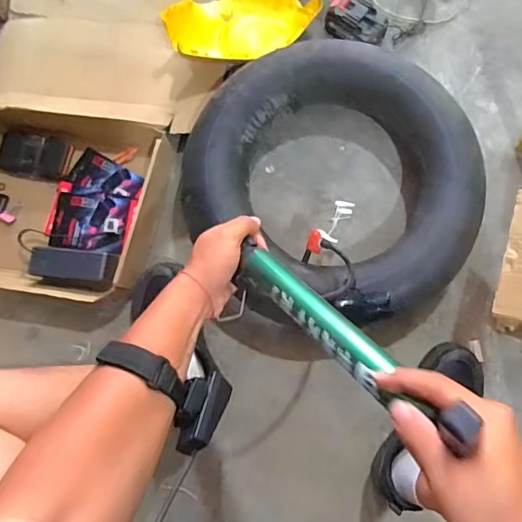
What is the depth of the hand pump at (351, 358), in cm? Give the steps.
Edges: (241, 262), (478, 446)
Physical size ≈ 25.9 cm
Size in pixels = √((478 − 241)² + (446 − 262)²) = 300 px
Focal length ≈ 460 px
Distance = focal length × physical size ÷ size in pixels = 460 × 25.9 ÷ 300 = 39.7 cm
